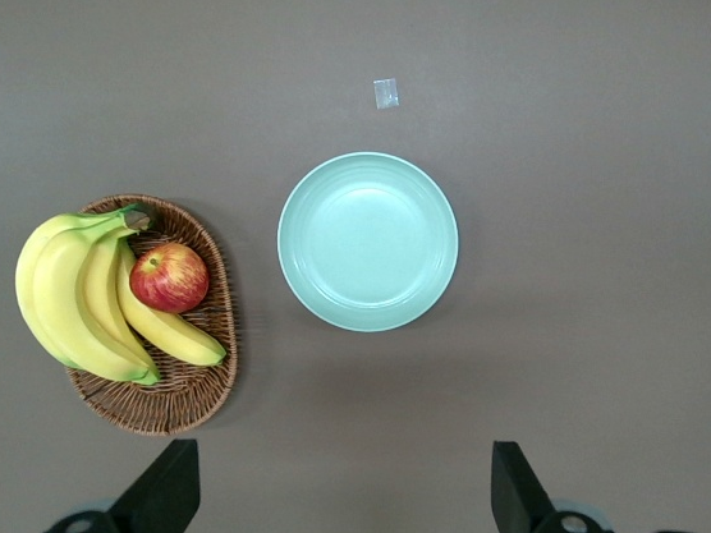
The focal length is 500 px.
### Pixel <643, 290> vs pixel <129, 460>, which is nearer the lens?
pixel <643, 290>

### I want to know how far the small pale scrap @ <385, 95> is from the camera. (Unit: centimeters)
54.2

### What's the camera's distance to pixel <596, 375>? (Unit: centimeters)
56.7

### How far is pixel <142, 377> from where the picture was taken? (Unit: centimeters)
55.5

### Between the small pale scrap @ <385, 95> and pixel <642, 154>, how far is it? (Unit: centimeters)
29.0

### Does pixel <581, 168> sit beyond the 90cm mark from the camera?
No

